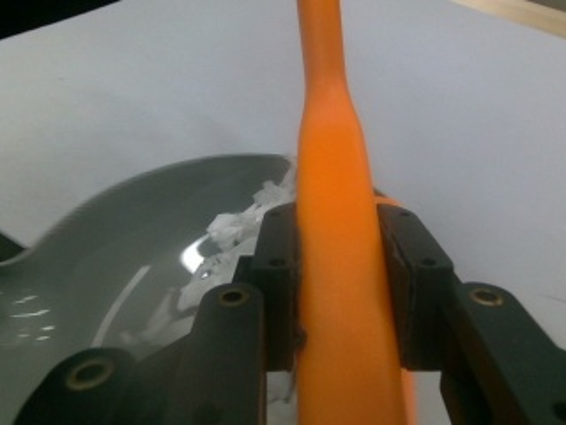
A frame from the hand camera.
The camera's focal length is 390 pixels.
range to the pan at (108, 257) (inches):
6.8
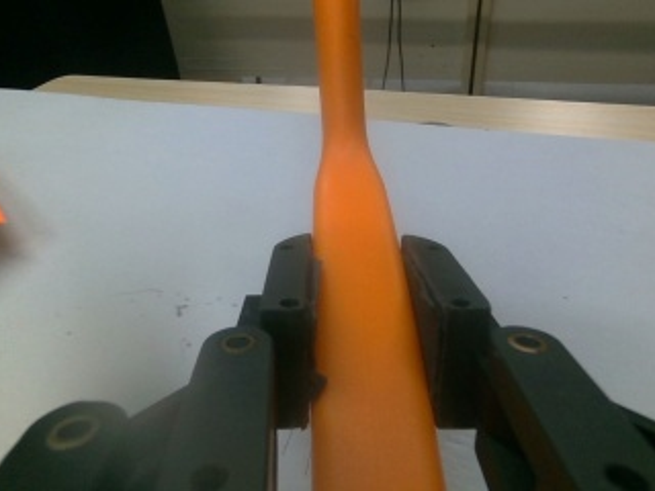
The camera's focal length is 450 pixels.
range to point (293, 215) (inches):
11.2
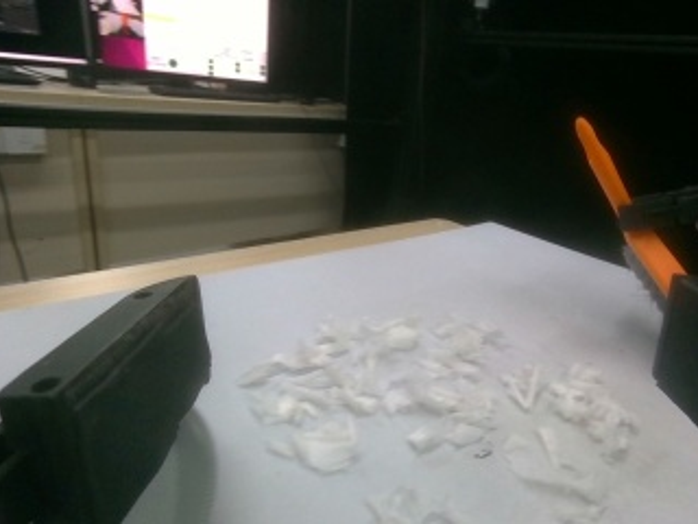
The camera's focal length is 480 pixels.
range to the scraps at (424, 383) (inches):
12.8
